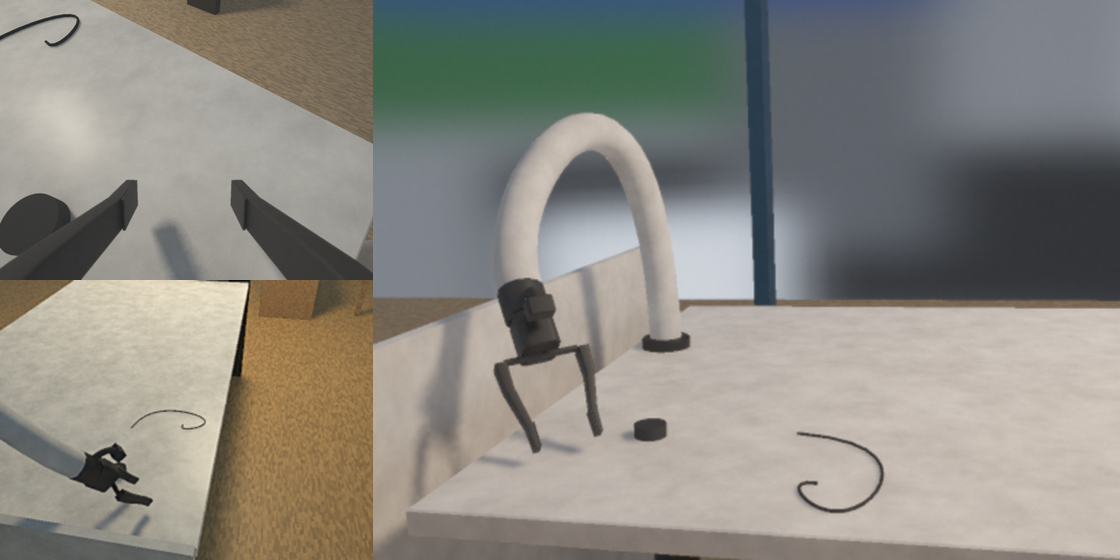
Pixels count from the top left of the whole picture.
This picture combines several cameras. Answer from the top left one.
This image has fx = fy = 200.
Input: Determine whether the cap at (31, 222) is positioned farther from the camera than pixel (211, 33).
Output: No.
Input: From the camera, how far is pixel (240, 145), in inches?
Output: 7.4 in.
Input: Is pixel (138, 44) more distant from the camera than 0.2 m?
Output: Yes.
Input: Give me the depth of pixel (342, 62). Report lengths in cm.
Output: 121.2 cm.
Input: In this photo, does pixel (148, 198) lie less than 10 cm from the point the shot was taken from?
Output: No.
